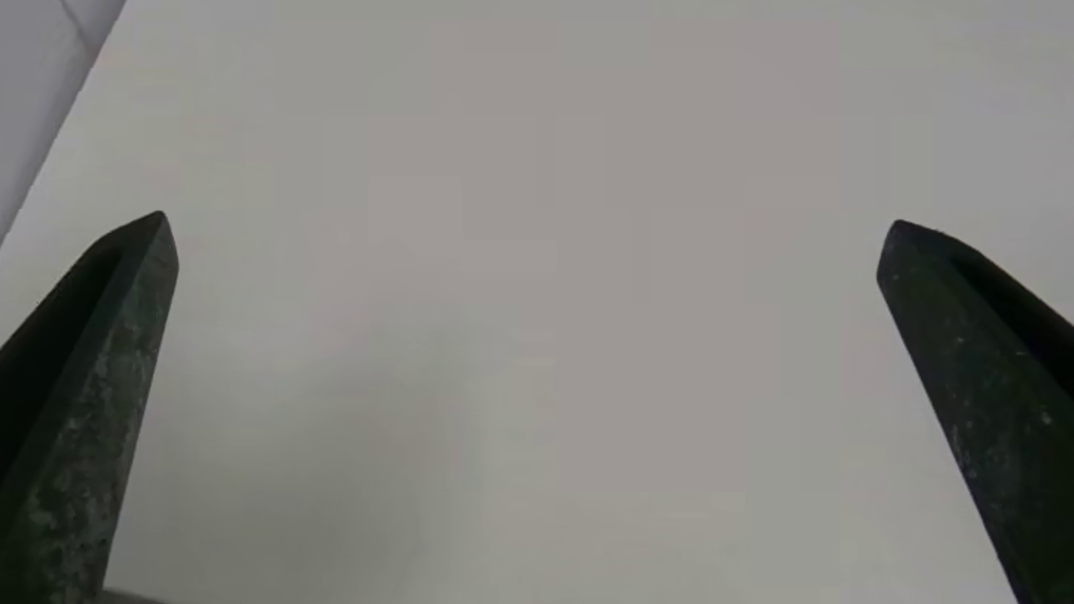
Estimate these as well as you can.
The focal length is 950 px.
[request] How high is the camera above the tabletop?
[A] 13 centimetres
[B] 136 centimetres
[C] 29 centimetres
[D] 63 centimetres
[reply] [C] 29 centimetres
